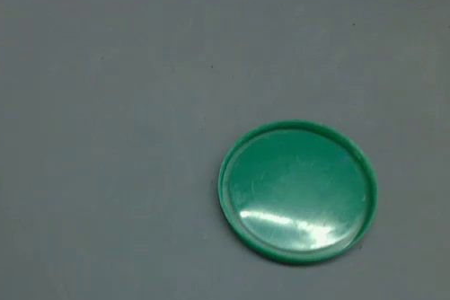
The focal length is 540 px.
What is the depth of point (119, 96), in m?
0.35
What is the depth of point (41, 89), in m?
0.36
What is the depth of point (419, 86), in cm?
32.8
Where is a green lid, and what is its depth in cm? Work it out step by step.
Pixel: (297, 184)
Opposite edges: (218, 191), (376, 191)
Span in pixels = 376 - 218 = 158 px
Physical span ≈ 8.5 cm
Depth = focal length · physical span / span in pixels = 540 · 8.5 / 158 = 29.1 cm
